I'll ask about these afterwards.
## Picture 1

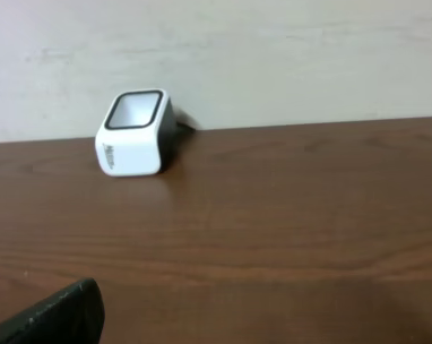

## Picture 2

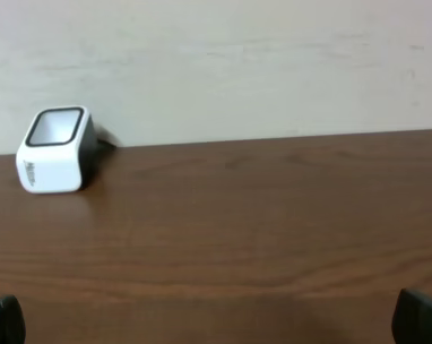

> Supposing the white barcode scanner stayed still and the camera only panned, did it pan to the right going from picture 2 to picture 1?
No.
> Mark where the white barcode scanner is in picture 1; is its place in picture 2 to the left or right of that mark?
Left.
